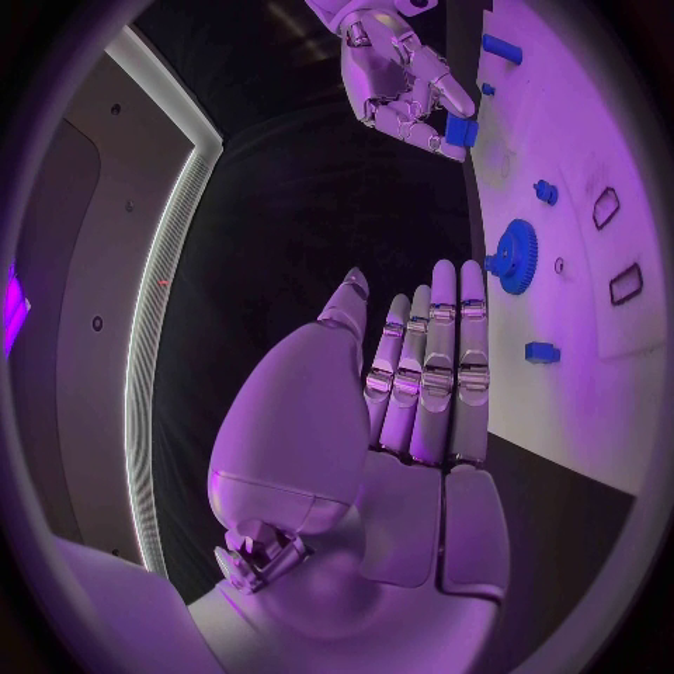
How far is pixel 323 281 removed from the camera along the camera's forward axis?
62.0 cm

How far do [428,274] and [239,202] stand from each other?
35.44 inches

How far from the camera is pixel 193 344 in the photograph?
2.575ft

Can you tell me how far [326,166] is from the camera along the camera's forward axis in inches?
26.36

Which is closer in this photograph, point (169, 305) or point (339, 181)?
point (339, 181)

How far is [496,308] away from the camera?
0.192 meters

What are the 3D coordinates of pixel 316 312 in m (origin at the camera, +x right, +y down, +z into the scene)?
(-0.080, -0.065, 0.620)

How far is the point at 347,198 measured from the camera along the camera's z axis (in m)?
0.629

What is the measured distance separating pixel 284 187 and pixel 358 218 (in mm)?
377

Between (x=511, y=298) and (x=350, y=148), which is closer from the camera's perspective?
(x=511, y=298)

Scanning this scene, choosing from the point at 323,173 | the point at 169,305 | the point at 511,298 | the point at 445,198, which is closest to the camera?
the point at 511,298

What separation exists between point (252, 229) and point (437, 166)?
78.2 centimetres

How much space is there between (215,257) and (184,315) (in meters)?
0.317

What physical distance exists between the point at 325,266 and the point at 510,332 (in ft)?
1.823

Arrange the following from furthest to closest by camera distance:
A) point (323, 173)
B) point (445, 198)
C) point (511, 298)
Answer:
point (323, 173) → point (445, 198) → point (511, 298)

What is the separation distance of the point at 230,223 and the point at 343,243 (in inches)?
23.86

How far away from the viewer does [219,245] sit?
796mm

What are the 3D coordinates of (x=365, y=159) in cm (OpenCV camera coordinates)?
(9.6, -55.9, 62.7)

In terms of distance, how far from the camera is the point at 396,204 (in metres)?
0.579

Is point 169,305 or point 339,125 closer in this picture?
point 339,125

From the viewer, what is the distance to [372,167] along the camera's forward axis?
61.6 centimetres

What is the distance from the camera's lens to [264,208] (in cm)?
73.2

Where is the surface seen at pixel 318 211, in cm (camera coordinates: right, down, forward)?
(-8.6, -37.6, 65.5)
